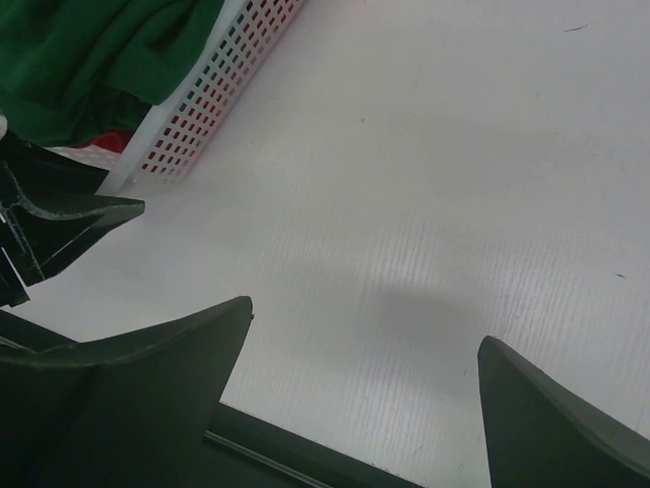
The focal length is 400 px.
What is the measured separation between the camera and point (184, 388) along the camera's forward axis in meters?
0.103

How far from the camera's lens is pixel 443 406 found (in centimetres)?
31.3

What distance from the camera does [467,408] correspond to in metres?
0.310

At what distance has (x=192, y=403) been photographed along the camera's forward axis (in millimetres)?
109

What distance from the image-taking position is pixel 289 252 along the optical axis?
13.21 inches

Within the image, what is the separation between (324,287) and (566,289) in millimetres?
182

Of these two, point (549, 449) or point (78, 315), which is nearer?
point (549, 449)

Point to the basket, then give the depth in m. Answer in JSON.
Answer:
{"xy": [218, 71], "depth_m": 0.300}

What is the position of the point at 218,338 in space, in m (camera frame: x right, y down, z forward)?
(-0.036, 0.026, 0.122)

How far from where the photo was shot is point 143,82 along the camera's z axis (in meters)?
0.257

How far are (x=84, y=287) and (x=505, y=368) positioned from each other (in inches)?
15.06

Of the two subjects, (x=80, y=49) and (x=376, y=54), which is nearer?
(x=80, y=49)

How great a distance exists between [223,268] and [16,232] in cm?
15.5

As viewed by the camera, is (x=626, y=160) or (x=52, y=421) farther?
(x=626, y=160)

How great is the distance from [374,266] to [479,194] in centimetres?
9.9

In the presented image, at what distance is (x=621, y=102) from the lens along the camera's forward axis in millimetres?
297

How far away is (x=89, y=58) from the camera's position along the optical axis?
0.239 meters

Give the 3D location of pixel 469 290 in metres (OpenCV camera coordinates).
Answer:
(0.101, 0.030, 0.311)
